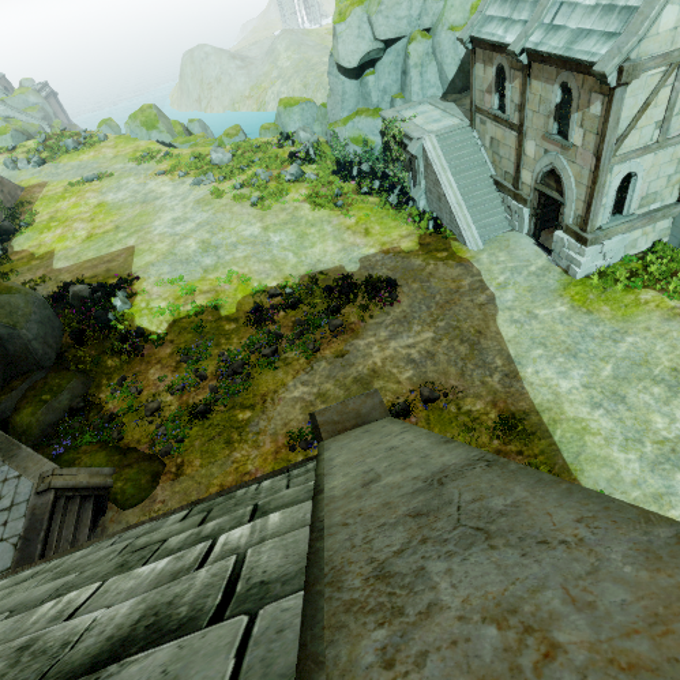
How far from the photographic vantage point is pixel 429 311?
1752 cm

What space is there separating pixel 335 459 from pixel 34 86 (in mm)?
94215

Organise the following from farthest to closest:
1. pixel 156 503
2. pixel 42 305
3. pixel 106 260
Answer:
pixel 106 260 > pixel 42 305 > pixel 156 503

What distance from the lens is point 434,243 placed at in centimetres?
2080

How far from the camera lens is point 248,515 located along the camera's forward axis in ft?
10.5

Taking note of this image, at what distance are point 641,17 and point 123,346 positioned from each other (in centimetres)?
2114

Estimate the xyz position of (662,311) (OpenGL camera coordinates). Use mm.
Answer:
(11078, 1026, -14877)

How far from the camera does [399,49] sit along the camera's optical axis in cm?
2433

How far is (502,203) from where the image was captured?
20295 millimetres

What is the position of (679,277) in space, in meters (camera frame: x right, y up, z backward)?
(12.02, 2.26, -15.29)

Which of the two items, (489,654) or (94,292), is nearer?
(489,654)

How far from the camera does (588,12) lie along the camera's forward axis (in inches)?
516

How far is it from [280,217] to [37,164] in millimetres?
28831

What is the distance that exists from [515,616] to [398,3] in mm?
28670

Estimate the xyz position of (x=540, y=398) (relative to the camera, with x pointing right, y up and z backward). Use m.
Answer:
(6.30, -1.80, -13.81)

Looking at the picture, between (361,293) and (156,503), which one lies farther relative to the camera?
(361,293)

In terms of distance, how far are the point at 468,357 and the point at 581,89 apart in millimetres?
9600

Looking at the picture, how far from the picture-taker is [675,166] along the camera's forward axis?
15190mm

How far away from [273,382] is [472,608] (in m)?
15.9

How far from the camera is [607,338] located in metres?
14.9

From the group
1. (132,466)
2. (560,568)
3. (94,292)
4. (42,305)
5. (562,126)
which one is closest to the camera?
(560,568)

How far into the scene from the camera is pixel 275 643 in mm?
1302

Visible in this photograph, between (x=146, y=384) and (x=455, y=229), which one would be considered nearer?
(x=146, y=384)
